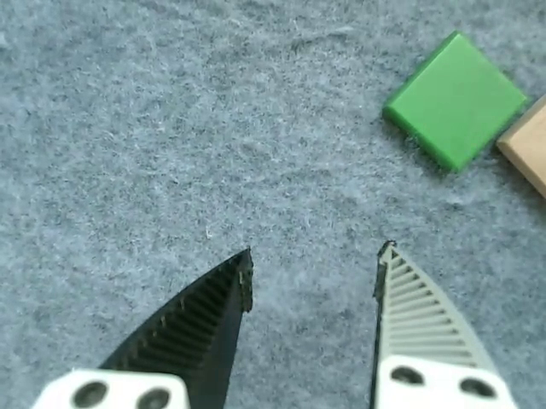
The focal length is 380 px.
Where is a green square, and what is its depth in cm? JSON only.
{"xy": [455, 97], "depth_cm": 13.2}
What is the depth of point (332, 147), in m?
0.145
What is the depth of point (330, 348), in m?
0.155
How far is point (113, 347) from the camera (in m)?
0.159
